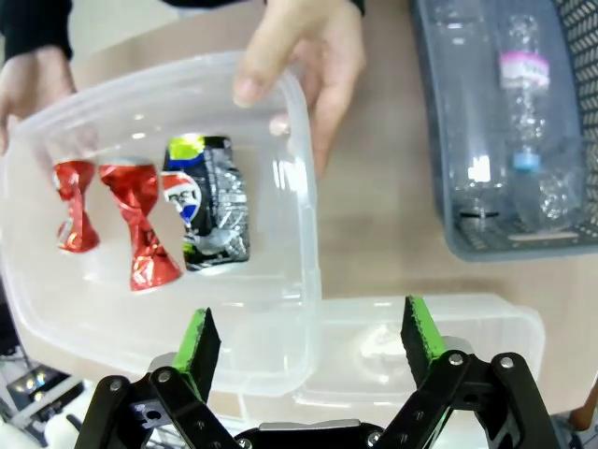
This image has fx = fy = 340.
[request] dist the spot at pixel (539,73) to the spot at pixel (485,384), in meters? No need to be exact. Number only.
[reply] 0.33
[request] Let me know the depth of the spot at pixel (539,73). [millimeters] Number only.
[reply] 256
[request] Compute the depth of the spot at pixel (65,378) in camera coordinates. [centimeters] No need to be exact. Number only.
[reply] 163
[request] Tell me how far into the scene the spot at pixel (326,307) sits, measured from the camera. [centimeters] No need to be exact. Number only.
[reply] 41
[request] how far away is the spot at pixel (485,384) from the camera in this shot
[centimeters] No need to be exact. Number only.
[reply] 8
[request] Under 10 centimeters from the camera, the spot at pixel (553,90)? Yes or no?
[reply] No
